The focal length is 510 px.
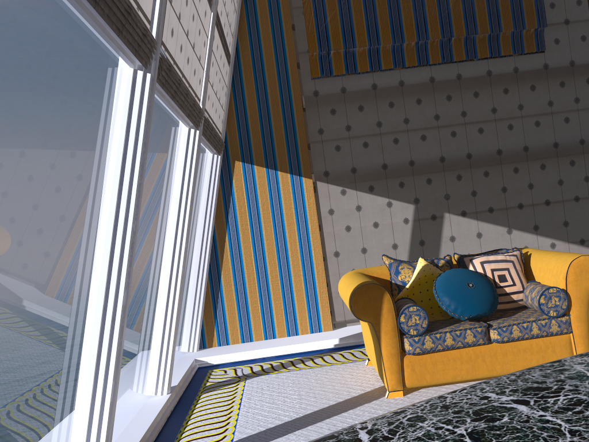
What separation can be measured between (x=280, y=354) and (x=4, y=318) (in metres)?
19.8

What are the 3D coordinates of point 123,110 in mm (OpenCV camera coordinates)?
(-909, -579, 2545)

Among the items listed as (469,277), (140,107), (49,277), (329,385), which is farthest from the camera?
(49,277)

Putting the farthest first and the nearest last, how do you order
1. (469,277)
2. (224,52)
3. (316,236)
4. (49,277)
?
(49,277) > (316,236) > (224,52) > (469,277)

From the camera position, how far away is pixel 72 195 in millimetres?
22702

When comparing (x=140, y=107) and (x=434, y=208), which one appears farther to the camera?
(x=434, y=208)

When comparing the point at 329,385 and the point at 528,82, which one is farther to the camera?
the point at 528,82

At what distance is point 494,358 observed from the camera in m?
3.59

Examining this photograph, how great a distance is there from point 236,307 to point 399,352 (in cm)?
247

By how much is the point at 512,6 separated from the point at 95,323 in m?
5.39

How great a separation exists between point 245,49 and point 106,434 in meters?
4.29

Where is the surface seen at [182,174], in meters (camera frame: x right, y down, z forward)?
(-0.98, -0.42, 4.05)

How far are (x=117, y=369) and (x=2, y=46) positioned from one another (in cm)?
2436

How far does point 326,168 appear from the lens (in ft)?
18.6

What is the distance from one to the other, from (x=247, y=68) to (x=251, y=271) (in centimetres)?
224

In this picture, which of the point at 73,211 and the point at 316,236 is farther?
the point at 73,211

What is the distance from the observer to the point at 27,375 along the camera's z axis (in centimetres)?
2099

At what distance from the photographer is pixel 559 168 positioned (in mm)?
5802

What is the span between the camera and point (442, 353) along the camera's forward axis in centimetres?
359

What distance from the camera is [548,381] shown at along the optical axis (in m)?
0.61

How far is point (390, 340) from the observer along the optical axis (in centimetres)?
355

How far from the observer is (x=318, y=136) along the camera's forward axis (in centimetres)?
568

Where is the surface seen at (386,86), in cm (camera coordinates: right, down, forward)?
(90, -156, 571)
